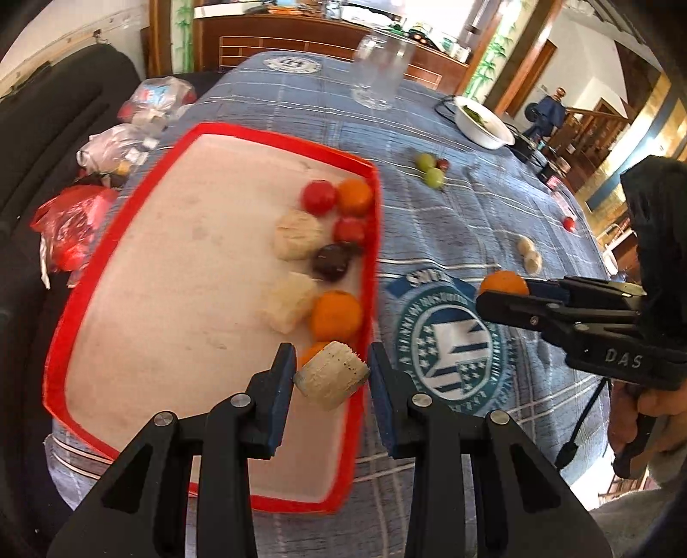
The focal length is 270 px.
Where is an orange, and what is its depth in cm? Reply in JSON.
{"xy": [337, 312], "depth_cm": 16.4}
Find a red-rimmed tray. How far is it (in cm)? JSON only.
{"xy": [129, 355], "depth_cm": 13.8}
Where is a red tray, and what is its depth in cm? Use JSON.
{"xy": [351, 429], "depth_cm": 14.1}
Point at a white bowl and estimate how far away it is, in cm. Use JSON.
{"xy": [504, 138], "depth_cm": 40.9}
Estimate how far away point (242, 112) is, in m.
0.29
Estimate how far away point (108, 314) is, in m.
0.14
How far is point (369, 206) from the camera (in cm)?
22.8
